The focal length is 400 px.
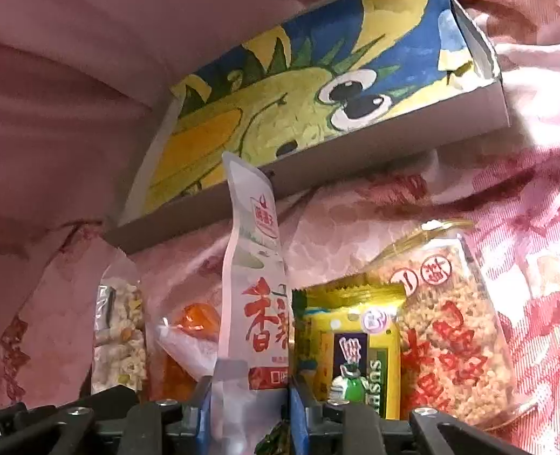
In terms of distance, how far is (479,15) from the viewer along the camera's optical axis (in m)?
0.284

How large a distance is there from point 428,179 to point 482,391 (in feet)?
0.430

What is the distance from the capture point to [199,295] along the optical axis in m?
0.281

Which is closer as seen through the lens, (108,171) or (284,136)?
(284,136)

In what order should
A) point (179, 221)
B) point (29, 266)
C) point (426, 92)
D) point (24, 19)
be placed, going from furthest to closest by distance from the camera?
point (29, 266), point (24, 19), point (179, 221), point (426, 92)

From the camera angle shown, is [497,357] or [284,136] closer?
[497,357]

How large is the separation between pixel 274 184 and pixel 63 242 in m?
0.315

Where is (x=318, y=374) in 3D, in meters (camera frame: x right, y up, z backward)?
(0.018, -0.066, -0.172)

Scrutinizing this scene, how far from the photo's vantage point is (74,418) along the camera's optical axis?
0.077m

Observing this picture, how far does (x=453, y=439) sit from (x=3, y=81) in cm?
55.7

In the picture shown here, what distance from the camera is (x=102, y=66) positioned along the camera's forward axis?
1.470ft

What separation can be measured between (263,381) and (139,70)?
481 mm

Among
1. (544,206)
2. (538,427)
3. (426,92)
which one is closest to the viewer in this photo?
(538,427)

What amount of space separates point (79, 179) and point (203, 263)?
0.998ft

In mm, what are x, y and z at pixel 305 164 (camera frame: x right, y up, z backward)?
(16, 41, -258)

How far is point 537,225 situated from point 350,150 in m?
0.121

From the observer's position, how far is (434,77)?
26.9 centimetres

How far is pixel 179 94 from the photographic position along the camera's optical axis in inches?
19.52

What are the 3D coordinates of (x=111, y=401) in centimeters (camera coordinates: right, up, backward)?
(-7.3, -7.4, -15.2)

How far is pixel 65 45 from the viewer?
40.3cm

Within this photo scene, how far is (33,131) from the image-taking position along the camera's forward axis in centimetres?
43.8

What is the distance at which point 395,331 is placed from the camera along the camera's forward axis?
165 mm

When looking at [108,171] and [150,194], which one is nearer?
[150,194]
